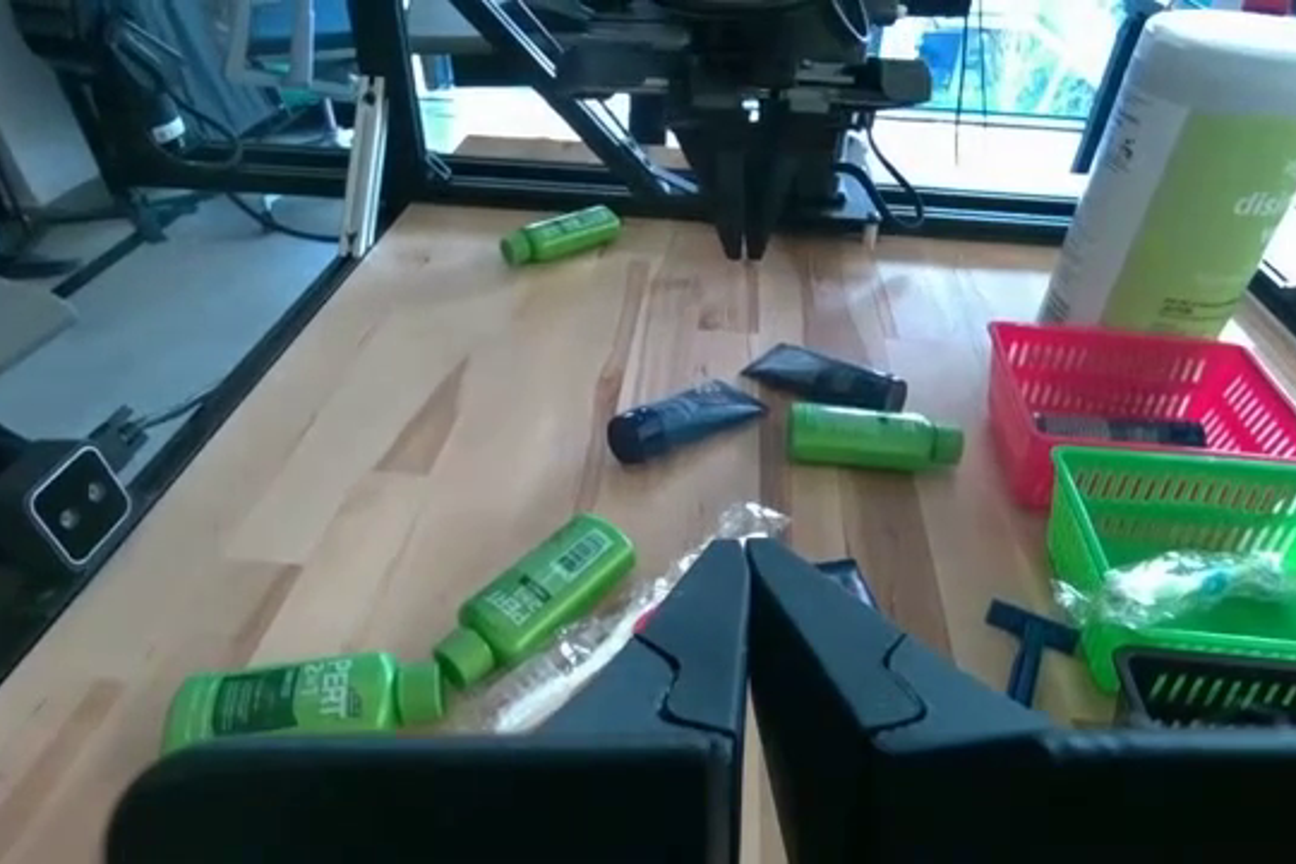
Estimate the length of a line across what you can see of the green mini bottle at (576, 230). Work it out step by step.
Actual span ≈ 10.0 cm
Edges: (503, 251), (617, 220)
Span in the image = √((617 − 503)² + (251 − 220)²) = 118 px
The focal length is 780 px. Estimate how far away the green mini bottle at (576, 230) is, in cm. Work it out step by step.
Depth = focal length × actual span ÷ span in the image = 780 × 10.0 ÷ 118 = 66.1 cm
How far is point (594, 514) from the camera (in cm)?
40.8
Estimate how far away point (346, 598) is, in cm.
35.7
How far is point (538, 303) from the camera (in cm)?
57.0
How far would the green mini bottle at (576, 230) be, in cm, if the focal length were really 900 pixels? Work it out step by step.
Depth = focal length × actual span ÷ span in the image = 900 × 10.0 ÷ 118 = 76.3 cm
